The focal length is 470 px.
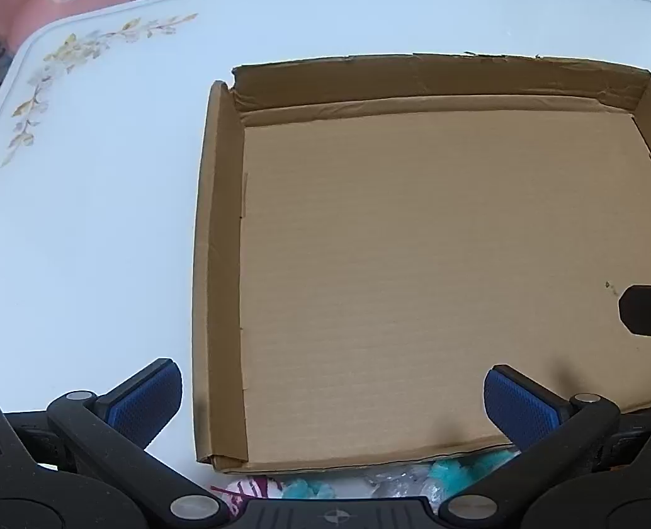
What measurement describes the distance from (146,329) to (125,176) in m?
0.114

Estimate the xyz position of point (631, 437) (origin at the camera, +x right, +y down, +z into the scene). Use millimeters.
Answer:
(61, 35, 74)

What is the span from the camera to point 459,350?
0.230m

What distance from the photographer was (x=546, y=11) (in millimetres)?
364

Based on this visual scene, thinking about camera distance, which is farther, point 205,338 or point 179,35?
point 179,35

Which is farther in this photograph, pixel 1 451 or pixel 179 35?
pixel 179 35

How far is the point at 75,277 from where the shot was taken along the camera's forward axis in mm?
263

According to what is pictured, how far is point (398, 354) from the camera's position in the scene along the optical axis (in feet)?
0.757

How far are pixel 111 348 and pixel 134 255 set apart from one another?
0.058m

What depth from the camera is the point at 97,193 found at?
0.290 metres

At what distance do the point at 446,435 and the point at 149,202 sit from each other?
0.733ft

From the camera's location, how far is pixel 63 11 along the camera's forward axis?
2.676 feet

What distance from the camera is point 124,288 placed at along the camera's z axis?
25.8 centimetres

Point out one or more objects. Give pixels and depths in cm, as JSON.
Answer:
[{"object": "shallow cardboard tray", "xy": [464, 99], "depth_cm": 29.7}, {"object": "white worktop", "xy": [86, 212], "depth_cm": 28.4}]

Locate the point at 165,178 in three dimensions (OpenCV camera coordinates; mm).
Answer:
(-105, -56, 292)

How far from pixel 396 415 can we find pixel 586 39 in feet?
1.219

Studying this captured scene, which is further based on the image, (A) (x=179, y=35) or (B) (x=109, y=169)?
(A) (x=179, y=35)

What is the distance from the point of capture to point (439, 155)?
282mm
